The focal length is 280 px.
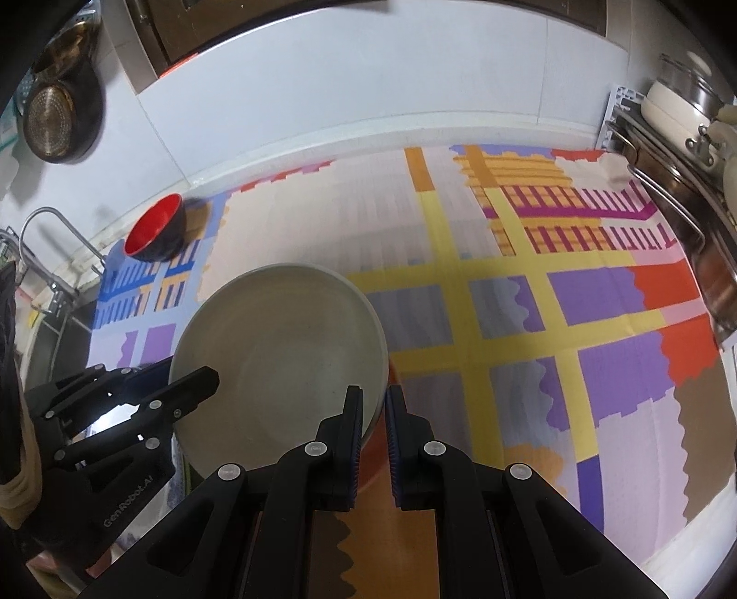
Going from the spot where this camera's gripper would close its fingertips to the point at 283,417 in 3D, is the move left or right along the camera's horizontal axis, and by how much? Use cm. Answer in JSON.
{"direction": "left", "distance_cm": 5.6}

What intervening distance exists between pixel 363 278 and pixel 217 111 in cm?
32.2

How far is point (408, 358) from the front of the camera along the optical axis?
0.734ft

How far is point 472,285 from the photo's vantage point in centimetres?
24.7

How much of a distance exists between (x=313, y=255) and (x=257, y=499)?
0.260 m

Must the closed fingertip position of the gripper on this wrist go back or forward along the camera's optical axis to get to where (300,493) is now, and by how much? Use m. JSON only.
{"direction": "back", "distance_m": 0.070}

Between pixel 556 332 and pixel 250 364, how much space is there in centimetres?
24.4

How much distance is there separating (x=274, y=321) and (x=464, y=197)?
0.843 ft

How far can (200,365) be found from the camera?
15.1 cm

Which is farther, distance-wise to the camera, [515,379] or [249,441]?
[515,379]

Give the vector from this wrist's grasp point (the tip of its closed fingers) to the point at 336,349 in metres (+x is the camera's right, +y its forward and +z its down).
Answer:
(-0.023, 0.037, -0.018)

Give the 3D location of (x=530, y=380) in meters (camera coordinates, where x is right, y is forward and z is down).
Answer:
(0.125, 0.198, 0.050)

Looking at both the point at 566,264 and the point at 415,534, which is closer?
the point at 415,534

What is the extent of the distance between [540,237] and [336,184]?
10.14 inches

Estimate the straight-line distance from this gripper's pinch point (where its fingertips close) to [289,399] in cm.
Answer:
6.5

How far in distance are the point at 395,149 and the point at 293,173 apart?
150 mm

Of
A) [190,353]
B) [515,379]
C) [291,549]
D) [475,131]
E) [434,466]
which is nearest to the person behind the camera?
[291,549]

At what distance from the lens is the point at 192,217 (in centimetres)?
37.2

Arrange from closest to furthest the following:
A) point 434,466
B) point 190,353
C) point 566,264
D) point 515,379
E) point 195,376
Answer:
point 434,466 < point 195,376 < point 190,353 < point 515,379 < point 566,264

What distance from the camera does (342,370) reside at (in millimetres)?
162

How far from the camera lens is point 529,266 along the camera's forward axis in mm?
247

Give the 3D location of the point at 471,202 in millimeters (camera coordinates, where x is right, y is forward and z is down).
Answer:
(115, 298, -134)

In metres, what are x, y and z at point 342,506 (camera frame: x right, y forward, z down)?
(-0.009, 0.067, 0.053)

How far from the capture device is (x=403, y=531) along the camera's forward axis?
15.9cm

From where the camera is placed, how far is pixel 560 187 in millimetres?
297

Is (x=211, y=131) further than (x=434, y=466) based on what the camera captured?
Yes

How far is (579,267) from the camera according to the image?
23.8 cm
